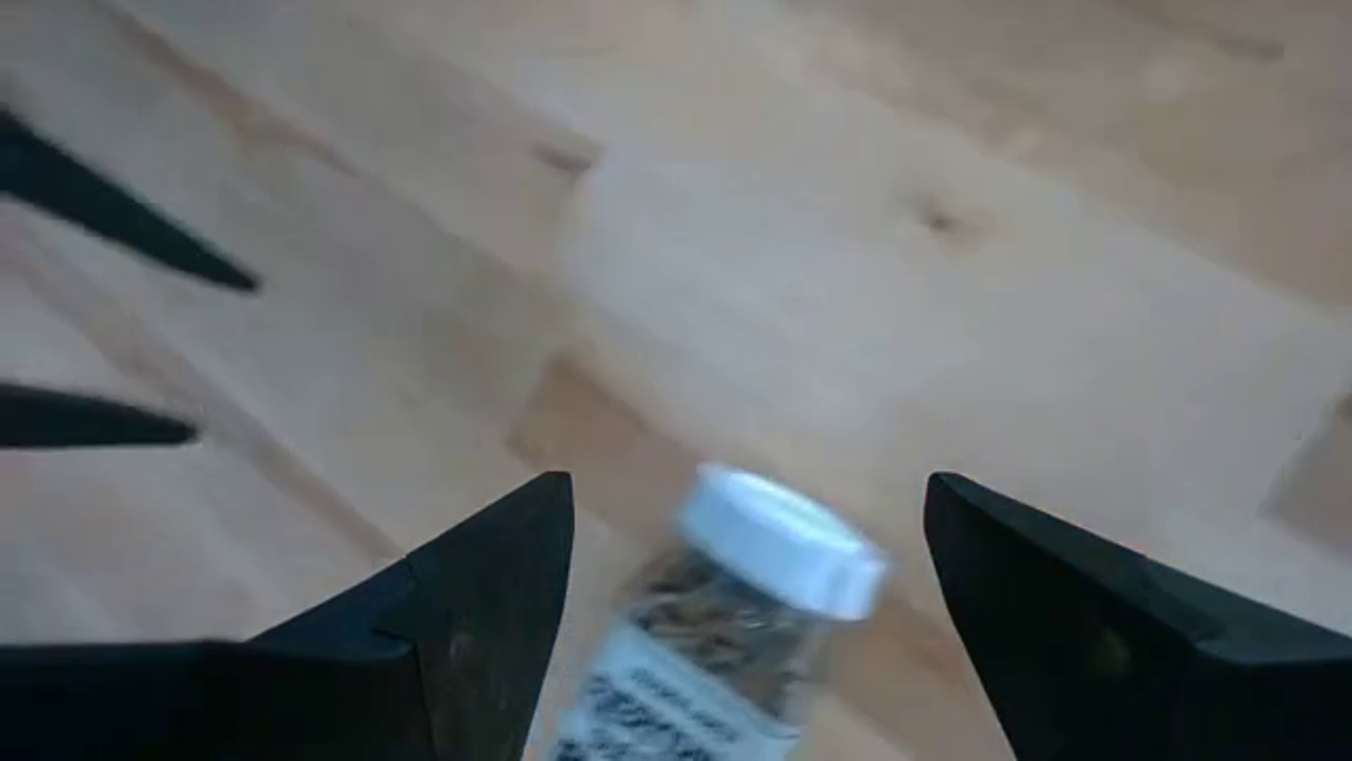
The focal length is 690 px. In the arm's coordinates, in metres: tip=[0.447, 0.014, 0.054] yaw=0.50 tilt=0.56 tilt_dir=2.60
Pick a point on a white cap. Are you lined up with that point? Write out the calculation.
White cap: pixel (772, 535)
Where the gripper would land: (808, 488)
Offset right in the picture ≈ -0.002 m
Offset up in the picture ≈ -0.008 m
Picture right, in the arm's axes = (cos(yaw), sin(yaw)) = (cos(0.50), sin(0.50)) = (0.878, 0.479)
Picture up, in the arm's axes = (-sin(yaw), cos(yaw)) = (-0.479, 0.878)
Move = offset right × picture right + offset up × picture up = -0.002 × (0.878, 0.479) + (-0.008) × (-0.479, 0.878) = (0.002, -0.008) m
New position = tip + move = (0.447, 0.014) + (0.002, -0.008) = (0.449, 0.006) m
Length of the move = √(0.002² + (-0.008)²) = 0.008 m
Lined up (within 0.02 m)? 0.008 < 0.02, so yes
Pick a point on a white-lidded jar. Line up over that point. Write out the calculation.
White-lidded jar: pixel (706, 677)
Where the gripper would land: (808, 488)
Offset right in the picture ≈ -0.014 m
Offset up in the picture ≈ -0.034 m
Picture right, in the arm's axes = (cos(yaw), sin(yaw)) = (cos(0.50), sin(0.50)) = (0.878, 0.479)
Picture up, in the arm's axes = (-sin(yaw), cos(yaw)) = (-0.479, 0.878)
Move = offset right × picture right + offset up × picture up = -0.014 × (0.878, 0.479) + (-0.034) × (-0.479, 0.878) = (0.004, -0.037) m
New position = tip + move = (0.447, 0.014) + (0.004, -0.037) = (0.451, -0.023) m
Length of the move = √(0.004² + (-0.037)²) = 0.037 m
Lined up to begin with (within 0.02 m)? 0.037 ≥ 0.02, so no
